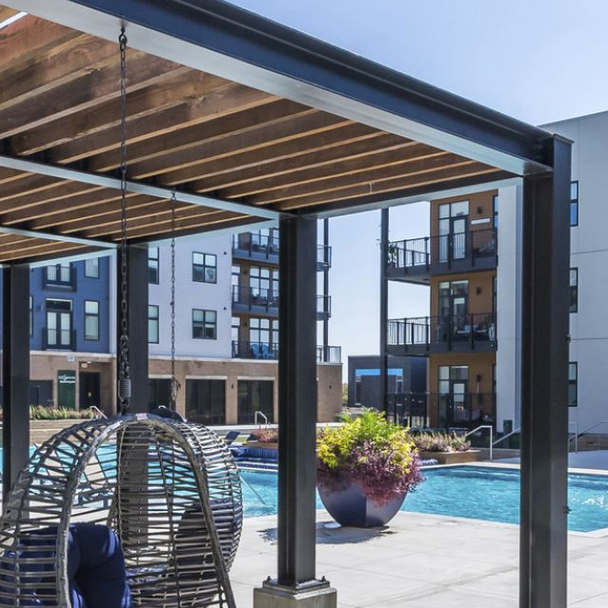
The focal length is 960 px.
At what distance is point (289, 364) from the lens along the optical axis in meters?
6.17

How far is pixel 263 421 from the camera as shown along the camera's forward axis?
128 feet

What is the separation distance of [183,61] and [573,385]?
88.1ft

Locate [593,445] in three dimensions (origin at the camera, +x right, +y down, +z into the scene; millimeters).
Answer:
(7885, 3860, 25878)

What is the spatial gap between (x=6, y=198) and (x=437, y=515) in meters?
8.69

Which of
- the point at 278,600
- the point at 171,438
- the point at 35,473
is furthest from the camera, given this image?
the point at 278,600

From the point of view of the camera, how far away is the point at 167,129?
4.72 meters

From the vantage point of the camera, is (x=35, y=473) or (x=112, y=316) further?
(x=112, y=316)

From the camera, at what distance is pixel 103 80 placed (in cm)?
437

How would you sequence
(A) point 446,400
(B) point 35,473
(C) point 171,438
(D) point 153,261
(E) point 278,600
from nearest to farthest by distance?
(B) point 35,473
(C) point 171,438
(E) point 278,600
(A) point 446,400
(D) point 153,261

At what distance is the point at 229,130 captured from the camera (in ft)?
16.0

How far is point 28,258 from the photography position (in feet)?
29.0

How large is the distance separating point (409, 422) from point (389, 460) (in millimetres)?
20688

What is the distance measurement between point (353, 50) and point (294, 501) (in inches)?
117

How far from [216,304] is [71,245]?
1354 inches

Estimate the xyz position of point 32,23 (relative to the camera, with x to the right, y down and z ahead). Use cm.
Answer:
(-104, -106, 388)

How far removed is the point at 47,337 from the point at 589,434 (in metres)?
20.5

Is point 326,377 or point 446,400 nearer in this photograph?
point 446,400

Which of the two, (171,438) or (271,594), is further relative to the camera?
(271,594)

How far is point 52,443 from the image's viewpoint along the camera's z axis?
3.25 meters

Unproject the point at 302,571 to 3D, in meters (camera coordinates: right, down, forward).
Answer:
(-0.01, 1.73, 6.07)

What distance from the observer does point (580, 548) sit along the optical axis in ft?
32.7

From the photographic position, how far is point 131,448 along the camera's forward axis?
17.2 ft
